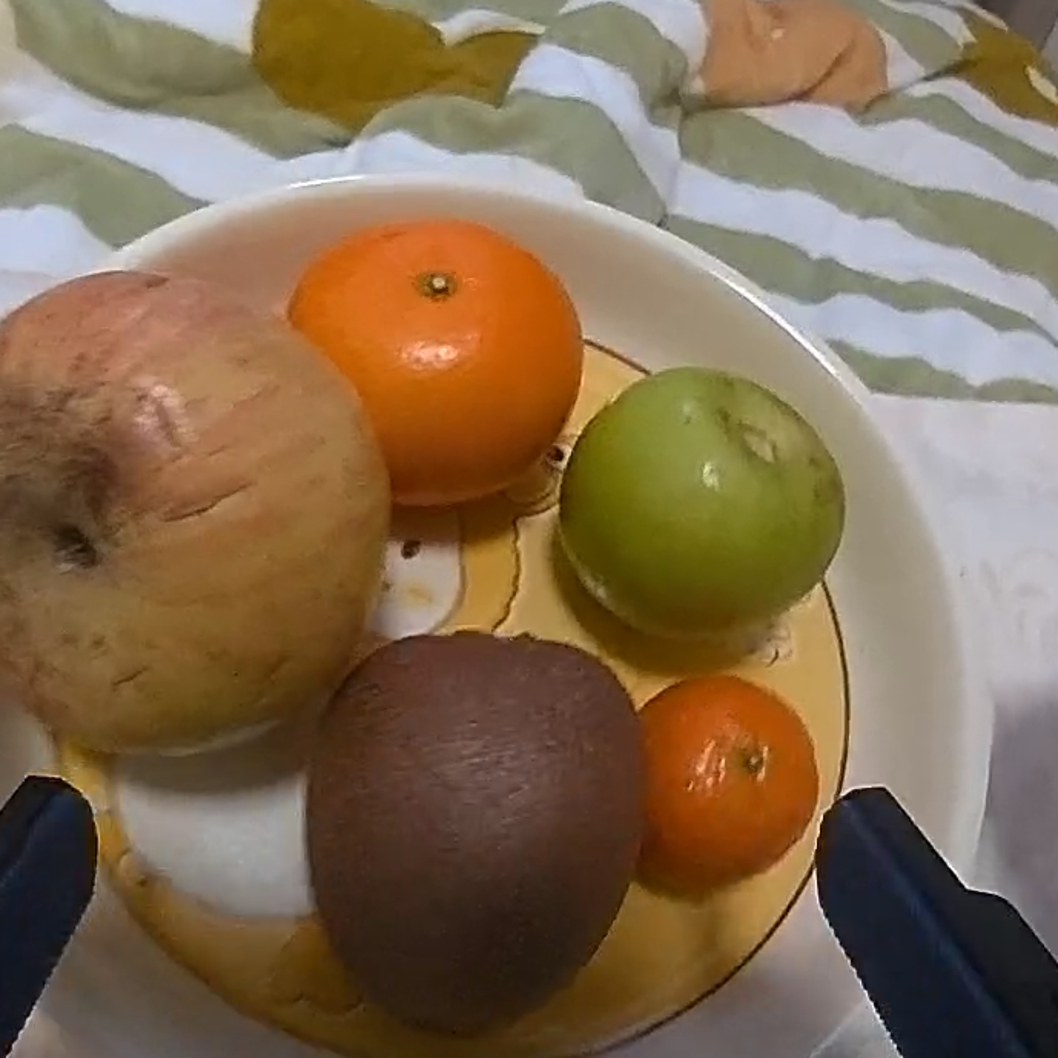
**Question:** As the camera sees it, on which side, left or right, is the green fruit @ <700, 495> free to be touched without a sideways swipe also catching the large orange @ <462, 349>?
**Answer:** Right.

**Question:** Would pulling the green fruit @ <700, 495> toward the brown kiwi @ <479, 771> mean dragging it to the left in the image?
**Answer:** Yes.

